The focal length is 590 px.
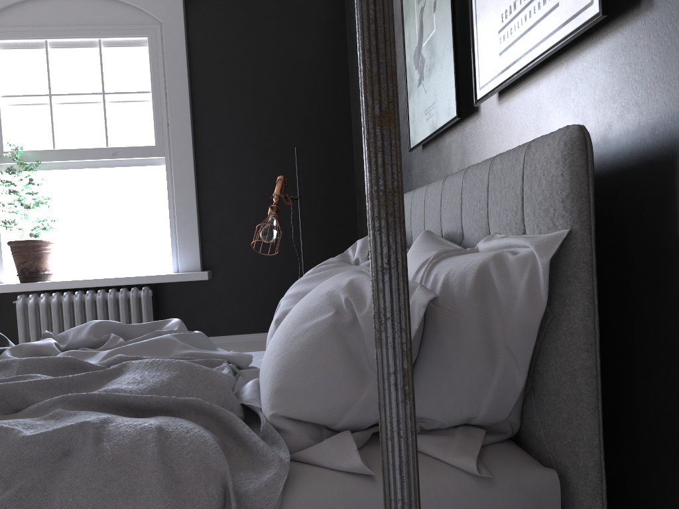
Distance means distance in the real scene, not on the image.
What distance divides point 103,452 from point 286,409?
1.33 feet

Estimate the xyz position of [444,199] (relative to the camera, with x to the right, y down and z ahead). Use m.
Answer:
(0.37, -0.23, 2.04)

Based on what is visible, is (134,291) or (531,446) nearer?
(531,446)

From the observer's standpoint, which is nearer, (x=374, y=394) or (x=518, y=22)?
(x=374, y=394)

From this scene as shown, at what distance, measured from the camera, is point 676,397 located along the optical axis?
1151 millimetres

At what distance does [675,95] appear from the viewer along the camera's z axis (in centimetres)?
110

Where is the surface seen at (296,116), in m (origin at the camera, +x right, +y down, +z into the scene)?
(-0.38, -1.33, 5.21)

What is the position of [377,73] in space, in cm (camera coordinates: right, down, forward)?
(3, -17, 50)

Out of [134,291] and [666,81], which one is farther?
[134,291]

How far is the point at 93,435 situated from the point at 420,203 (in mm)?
1544

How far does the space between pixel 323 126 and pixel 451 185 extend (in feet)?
11.3

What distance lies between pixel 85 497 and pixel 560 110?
1.43 metres

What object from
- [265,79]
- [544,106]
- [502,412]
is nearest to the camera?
[502,412]

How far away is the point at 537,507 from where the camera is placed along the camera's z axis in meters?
1.23

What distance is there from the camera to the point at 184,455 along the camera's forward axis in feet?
4.06

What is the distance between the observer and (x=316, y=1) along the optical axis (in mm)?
5193

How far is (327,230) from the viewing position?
17.3 ft

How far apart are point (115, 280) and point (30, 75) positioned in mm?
1855

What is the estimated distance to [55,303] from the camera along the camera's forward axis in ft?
15.3

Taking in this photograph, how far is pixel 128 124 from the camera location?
16.3 ft

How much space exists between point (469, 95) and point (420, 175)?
0.82 meters

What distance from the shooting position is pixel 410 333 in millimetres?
524

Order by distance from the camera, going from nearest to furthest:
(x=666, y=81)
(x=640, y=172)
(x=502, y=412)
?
(x=666, y=81) → (x=640, y=172) → (x=502, y=412)
